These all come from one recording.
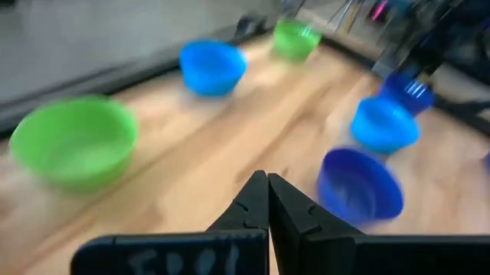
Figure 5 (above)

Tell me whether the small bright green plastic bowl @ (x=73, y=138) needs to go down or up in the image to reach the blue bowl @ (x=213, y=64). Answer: up
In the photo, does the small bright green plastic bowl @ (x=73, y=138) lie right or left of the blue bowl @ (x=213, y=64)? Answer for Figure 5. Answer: left
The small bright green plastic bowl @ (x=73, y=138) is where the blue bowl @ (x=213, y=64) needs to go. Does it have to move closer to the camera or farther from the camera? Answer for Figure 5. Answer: closer
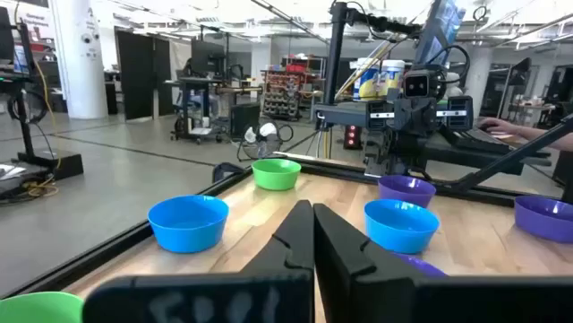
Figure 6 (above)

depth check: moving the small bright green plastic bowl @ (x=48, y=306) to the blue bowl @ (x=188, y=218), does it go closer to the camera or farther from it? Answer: farther
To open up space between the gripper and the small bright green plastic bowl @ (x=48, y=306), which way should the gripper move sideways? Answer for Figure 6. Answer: right
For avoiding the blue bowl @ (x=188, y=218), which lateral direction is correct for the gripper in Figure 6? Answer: right
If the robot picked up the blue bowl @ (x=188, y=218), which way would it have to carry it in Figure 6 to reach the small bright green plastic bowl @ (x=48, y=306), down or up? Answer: down
